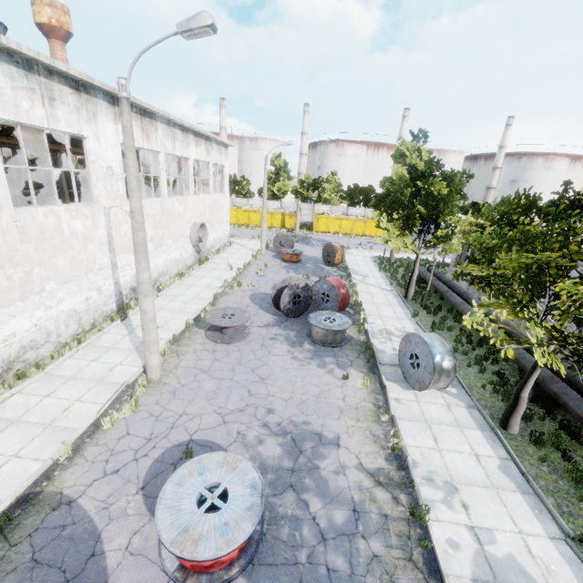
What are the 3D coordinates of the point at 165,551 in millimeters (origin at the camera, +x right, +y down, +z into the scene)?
(-2423, 4994, 5598)

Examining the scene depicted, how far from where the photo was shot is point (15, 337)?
31.9 ft

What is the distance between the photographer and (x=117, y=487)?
22.0 ft

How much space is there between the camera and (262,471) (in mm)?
7332

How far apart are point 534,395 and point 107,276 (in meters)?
18.3

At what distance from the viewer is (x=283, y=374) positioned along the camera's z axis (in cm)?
1107

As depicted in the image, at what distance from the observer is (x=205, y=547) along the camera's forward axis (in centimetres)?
498

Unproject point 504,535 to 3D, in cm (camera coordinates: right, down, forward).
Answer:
(463, 530, 634)

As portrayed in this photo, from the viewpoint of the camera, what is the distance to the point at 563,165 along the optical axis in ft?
232

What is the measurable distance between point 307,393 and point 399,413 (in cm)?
308

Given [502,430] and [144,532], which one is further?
[502,430]

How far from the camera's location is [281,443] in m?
8.16

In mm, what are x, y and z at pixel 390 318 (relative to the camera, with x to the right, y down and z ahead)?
(5653, 1537, 16672)

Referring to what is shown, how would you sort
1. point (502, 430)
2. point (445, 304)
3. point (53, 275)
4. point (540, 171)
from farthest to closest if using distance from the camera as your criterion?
point (540, 171) → point (445, 304) → point (53, 275) → point (502, 430)

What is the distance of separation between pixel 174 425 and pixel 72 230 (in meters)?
8.77

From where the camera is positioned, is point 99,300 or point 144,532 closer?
point 144,532

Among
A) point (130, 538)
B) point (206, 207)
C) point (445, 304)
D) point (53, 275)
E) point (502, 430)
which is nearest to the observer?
point (130, 538)

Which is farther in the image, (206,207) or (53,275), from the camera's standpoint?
(206,207)

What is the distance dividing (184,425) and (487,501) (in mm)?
8058

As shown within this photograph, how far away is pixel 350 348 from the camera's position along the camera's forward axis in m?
13.2

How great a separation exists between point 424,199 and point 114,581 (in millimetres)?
17092

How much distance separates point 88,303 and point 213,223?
15791 mm

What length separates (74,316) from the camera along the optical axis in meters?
12.1
